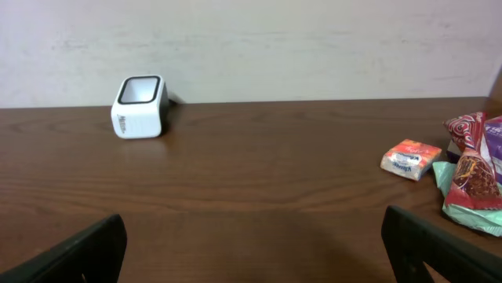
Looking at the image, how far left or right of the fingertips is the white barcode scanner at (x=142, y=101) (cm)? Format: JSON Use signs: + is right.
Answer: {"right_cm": -19.8}
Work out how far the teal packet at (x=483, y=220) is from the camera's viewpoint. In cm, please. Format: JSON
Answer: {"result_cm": 26.8}
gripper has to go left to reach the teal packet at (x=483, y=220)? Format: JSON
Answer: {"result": false}
